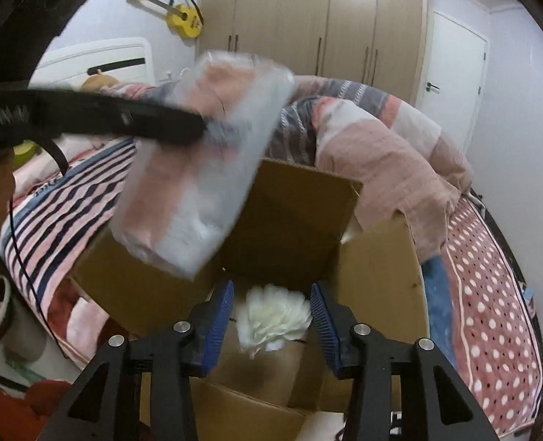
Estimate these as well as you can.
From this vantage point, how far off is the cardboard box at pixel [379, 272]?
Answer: About 14.0 cm.
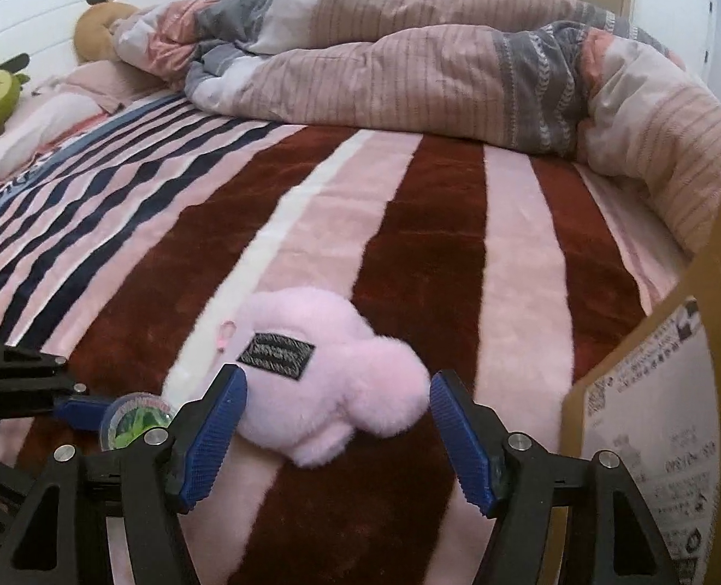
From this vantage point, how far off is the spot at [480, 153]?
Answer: About 33.5 cm.
